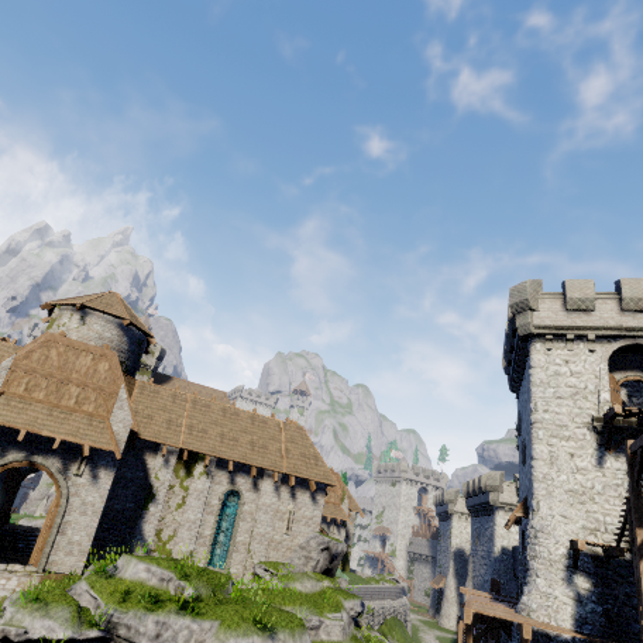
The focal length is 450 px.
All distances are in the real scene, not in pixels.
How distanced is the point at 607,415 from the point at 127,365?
80.6 ft

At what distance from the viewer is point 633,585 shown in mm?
19879

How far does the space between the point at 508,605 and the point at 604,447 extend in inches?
463

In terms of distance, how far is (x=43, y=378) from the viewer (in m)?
18.8

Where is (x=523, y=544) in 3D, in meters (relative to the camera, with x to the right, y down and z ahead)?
(11.78, 13.20, 27.08)

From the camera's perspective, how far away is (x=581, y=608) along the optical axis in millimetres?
19683

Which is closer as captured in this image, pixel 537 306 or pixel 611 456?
pixel 611 456

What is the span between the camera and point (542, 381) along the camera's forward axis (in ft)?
81.8

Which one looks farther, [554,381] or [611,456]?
[554,381]

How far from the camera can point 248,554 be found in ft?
75.8

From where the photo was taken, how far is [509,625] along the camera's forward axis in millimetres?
22158

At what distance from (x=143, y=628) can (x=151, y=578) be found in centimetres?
176

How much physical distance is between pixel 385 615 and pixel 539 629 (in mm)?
22408

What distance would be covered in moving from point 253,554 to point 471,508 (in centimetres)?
3875

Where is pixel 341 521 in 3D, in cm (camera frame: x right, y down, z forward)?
(189, 2012, 4515)

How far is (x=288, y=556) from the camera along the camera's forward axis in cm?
2421

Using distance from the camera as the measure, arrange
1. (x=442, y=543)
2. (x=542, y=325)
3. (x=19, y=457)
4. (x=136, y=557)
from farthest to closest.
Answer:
(x=442, y=543)
(x=542, y=325)
(x=19, y=457)
(x=136, y=557)

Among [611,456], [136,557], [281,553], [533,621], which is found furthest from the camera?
[281,553]

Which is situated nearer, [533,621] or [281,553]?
[533,621]

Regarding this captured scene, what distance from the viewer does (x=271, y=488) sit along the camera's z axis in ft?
81.1

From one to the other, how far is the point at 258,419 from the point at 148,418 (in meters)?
6.63

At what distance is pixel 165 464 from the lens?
887 inches

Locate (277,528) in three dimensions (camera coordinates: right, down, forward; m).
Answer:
(-2.51, 11.35, 24.38)
